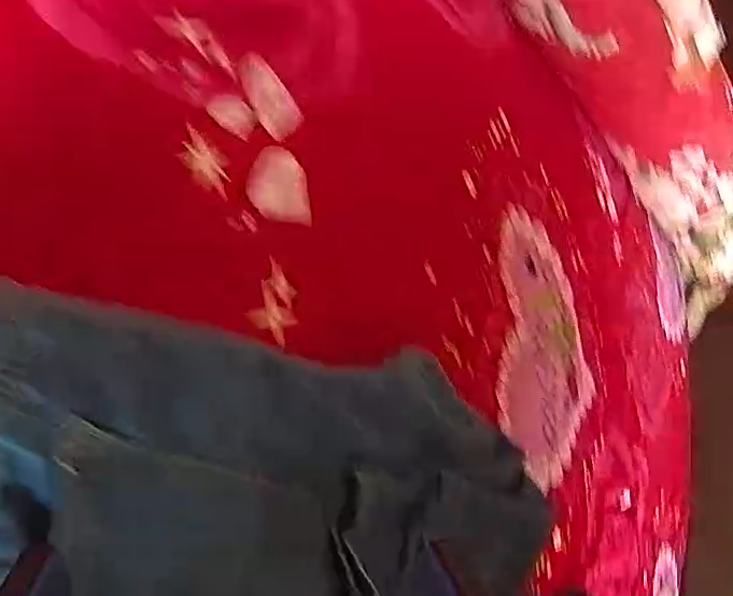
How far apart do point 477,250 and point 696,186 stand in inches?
21.21

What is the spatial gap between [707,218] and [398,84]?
2.270 ft

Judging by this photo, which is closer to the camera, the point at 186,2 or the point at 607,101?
the point at 186,2

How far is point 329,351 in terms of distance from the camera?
34.2cm

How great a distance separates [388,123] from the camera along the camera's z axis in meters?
0.426

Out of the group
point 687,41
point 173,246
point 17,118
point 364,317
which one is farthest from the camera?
point 687,41

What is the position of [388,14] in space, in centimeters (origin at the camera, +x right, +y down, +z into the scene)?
(2.2, -20.8, 45.8)

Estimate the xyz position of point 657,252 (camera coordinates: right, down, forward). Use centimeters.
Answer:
(49.1, -8.8, 104.2)

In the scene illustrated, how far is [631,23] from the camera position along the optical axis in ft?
2.037

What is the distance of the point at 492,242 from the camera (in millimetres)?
522

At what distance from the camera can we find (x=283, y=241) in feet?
1.078

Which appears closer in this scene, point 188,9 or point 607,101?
point 188,9

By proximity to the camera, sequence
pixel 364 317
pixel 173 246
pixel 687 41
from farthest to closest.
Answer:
pixel 687 41 → pixel 364 317 → pixel 173 246

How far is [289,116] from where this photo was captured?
1.146 ft

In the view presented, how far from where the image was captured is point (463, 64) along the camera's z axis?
54.4 cm

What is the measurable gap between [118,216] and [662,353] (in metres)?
0.923

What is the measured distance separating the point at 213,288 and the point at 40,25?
13.9cm

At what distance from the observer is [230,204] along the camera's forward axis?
304 millimetres

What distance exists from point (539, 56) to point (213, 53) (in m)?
0.513

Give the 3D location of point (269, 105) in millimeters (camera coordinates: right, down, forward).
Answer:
(-48, -102, 337)

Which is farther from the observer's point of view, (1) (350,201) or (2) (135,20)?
(1) (350,201)

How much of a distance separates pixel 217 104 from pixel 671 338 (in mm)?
950

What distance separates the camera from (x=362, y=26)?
0.426 m
